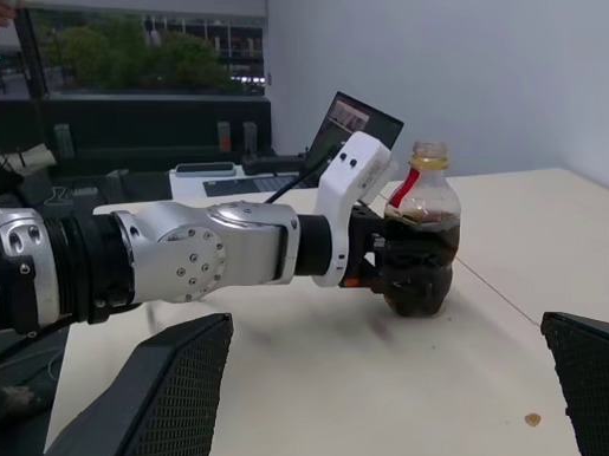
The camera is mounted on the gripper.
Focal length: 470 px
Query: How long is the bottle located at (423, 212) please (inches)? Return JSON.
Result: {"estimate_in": 5.8}
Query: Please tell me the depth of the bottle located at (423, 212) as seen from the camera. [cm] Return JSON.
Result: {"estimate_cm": 37.4}
